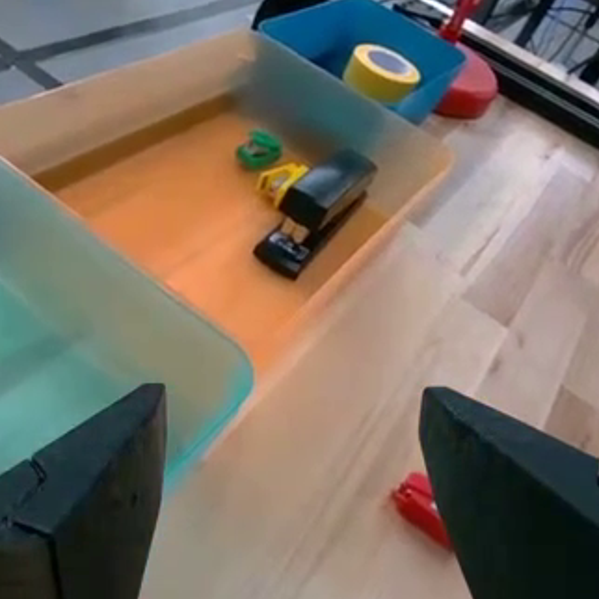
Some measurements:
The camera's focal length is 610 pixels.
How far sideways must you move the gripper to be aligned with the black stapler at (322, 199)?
3.8 cm right, more or less.
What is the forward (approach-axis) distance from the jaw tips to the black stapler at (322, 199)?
The black stapler at (322, 199): 27.1 cm.
